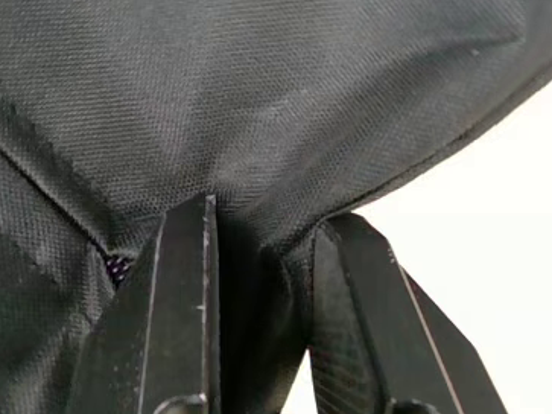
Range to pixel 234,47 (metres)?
Approximately 0.092 m

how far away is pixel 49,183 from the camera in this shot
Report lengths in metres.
Approximately 0.089 m

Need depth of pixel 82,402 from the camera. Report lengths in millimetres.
Approximately 60 mm

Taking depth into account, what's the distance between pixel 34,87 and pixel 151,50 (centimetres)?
Approximately 1.9 cm

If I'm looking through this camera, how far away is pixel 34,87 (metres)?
Approximately 0.088 m

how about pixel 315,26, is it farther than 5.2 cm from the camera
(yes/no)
Yes

